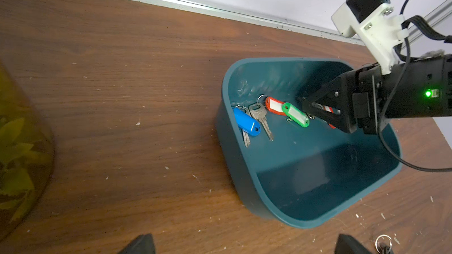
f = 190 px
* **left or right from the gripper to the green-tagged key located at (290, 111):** right
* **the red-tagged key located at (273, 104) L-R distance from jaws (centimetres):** 4.7 right
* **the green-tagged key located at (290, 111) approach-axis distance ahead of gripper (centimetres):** 19.9
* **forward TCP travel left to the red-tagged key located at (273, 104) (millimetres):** 199
